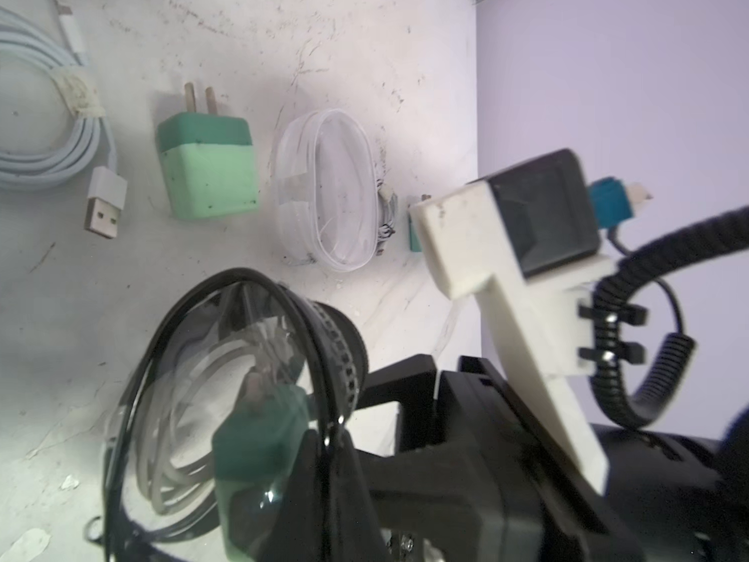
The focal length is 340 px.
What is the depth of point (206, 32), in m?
0.19
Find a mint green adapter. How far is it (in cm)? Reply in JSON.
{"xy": [205, 152], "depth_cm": 16.0}
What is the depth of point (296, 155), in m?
0.21
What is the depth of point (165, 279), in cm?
17.1
